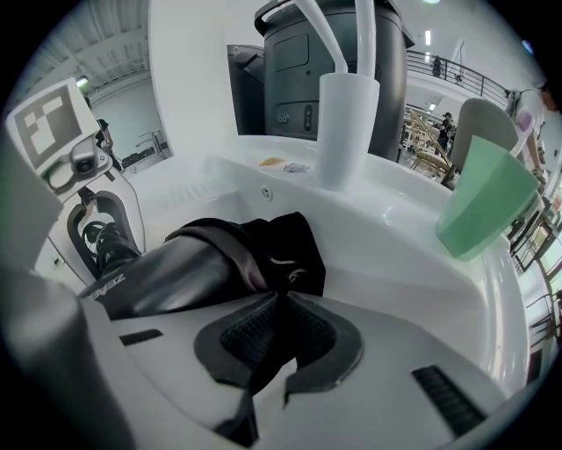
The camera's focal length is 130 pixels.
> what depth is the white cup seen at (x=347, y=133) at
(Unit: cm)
9.5
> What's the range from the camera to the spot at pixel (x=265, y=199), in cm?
21.3
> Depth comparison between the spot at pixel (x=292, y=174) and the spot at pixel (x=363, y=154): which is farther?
spot at pixel (x=292, y=174)
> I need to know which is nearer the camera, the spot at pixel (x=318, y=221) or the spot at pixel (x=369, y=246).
spot at pixel (x=369, y=246)
